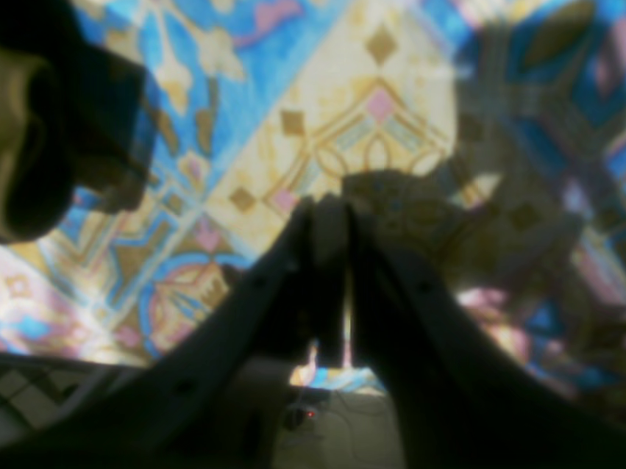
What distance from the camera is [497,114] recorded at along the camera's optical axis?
107 millimetres

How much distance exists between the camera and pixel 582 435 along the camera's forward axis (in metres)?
0.05

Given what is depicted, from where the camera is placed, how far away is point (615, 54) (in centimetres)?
9.4

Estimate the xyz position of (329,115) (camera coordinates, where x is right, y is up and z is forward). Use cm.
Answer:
(0.5, 3.4, 11.7)

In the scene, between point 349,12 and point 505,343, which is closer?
point 349,12

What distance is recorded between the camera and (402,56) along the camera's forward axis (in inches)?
4.15

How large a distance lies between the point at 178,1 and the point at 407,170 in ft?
0.26

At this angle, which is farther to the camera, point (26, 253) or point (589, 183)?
point (26, 253)

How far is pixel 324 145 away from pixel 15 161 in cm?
8.7

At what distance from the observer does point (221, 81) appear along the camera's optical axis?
0.12m

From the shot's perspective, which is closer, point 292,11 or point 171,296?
point 292,11

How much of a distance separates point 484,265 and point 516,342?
0.04 metres

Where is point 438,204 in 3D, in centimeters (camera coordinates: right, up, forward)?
(3.9, 0.9, 12.3)

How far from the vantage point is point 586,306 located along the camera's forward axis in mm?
129

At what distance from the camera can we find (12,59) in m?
0.11

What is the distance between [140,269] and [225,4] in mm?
103

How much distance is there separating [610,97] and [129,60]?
132 mm

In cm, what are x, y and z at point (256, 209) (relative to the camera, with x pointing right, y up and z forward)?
(-1.9, 0.8, 13.8)

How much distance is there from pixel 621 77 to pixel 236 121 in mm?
104

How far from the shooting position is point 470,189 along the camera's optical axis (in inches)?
4.66

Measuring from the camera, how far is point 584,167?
0.355 ft
